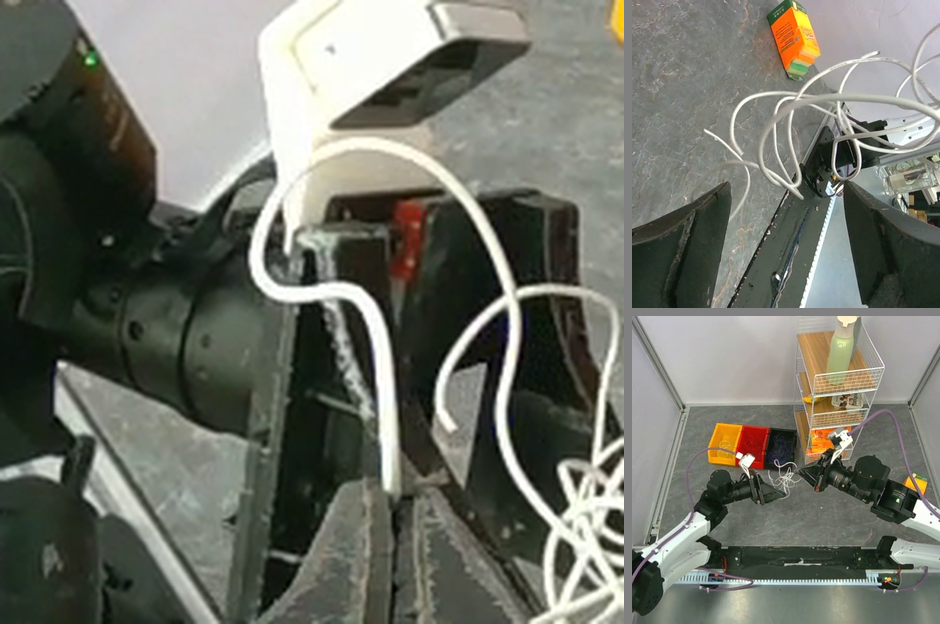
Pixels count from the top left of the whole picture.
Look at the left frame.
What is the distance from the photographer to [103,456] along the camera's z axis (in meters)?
0.701

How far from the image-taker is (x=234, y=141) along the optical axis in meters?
0.848

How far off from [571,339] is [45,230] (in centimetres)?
14.1

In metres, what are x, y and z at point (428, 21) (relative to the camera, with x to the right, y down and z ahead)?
(0.026, -0.065, 0.280)

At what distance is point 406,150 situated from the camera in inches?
12.29

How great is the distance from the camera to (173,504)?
65.8cm

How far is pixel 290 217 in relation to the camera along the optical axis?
0.299 m

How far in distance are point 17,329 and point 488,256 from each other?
13.1cm

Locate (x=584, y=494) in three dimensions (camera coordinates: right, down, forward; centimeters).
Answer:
(7.3, 4.9, 32.5)

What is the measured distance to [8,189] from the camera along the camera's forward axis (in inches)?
11.69

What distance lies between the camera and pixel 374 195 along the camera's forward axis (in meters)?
0.309

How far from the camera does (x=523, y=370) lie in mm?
338

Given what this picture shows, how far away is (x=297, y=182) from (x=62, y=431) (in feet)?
0.407

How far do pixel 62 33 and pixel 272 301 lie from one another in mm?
82
